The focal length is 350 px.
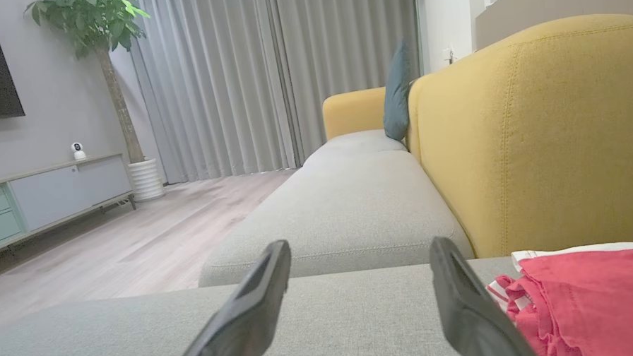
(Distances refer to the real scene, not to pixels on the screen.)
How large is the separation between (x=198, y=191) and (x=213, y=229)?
1409mm

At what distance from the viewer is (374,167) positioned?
123.2 cm

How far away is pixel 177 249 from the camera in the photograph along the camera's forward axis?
1.87m

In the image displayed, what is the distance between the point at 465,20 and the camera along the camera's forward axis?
1765 mm

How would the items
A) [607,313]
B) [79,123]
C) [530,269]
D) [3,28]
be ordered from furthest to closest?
[79,123] > [3,28] > [530,269] > [607,313]

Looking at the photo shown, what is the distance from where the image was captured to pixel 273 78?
3790mm

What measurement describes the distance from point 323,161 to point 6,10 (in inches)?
105.90

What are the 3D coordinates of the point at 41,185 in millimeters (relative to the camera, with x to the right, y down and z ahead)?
(-1714, 53, 2338)

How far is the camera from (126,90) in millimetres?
3741

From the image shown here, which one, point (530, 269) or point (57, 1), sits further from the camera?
point (57, 1)

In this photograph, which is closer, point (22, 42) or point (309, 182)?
point (309, 182)

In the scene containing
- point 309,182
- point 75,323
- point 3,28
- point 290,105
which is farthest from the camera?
point 290,105

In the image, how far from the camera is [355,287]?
42.1cm

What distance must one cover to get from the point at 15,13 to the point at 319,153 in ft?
8.28

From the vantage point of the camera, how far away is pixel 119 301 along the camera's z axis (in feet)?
1.76

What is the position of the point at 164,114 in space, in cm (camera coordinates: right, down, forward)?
(-161.3, -66.2, 403.9)

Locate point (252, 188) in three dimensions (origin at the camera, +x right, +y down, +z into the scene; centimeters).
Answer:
(-56.2, 9.9, 319.4)

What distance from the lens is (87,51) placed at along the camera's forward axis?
10.858 feet

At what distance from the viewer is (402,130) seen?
73.67 inches

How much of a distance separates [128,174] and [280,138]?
58.30 inches

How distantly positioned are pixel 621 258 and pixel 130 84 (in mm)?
4259

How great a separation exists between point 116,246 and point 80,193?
73.5cm
